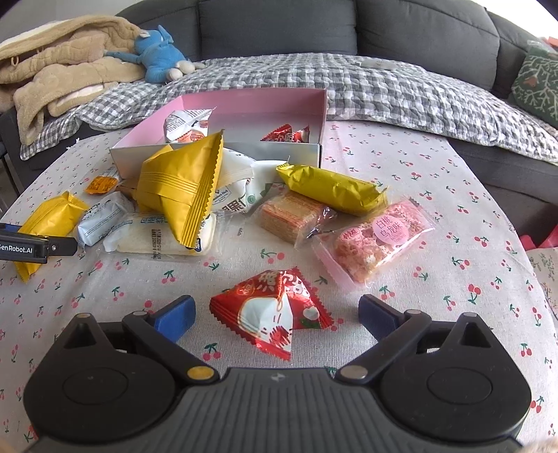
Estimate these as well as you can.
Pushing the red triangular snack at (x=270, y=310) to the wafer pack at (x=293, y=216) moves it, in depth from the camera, farther
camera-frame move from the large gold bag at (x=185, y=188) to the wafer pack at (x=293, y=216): 3 in right, 1 in down and 1 in forward
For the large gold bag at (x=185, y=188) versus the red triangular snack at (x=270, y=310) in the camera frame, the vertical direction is up.
